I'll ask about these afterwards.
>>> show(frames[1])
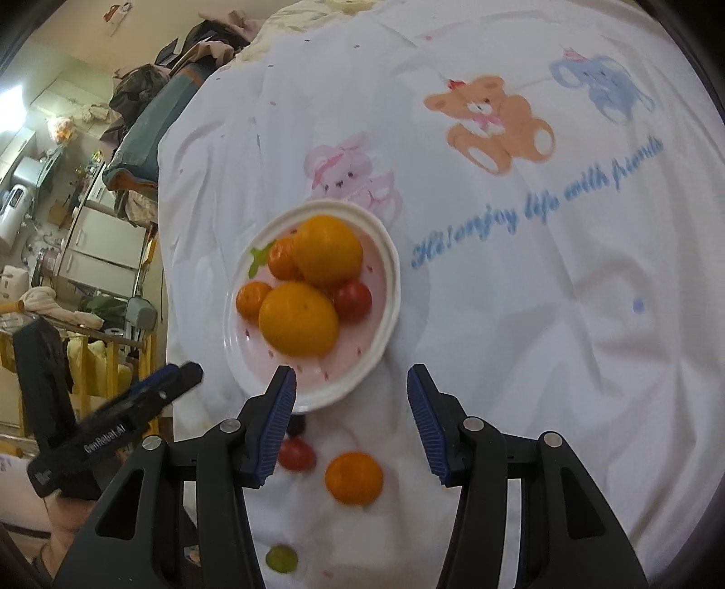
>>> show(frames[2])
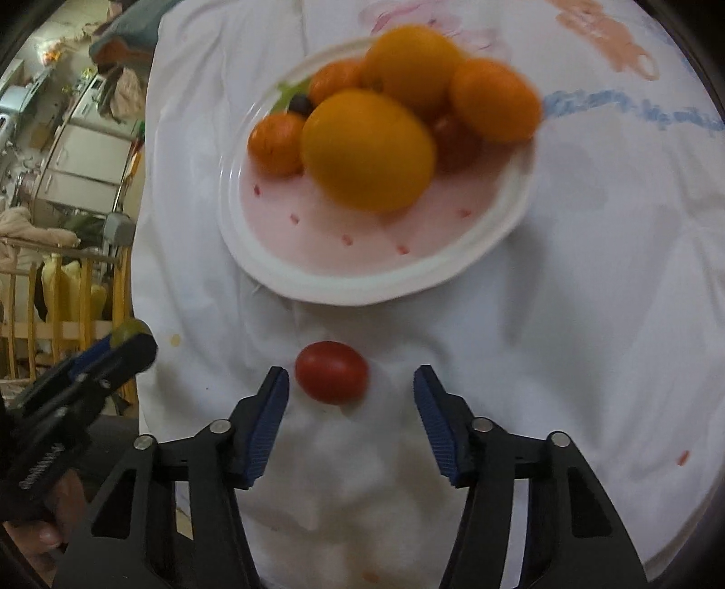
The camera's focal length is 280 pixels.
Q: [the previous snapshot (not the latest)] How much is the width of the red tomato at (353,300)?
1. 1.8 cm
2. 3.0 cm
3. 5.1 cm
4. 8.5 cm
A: 2
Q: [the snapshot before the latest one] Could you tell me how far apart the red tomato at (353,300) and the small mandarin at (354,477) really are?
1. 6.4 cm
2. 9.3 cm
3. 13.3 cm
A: 3
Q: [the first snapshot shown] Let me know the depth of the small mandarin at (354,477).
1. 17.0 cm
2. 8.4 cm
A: 1
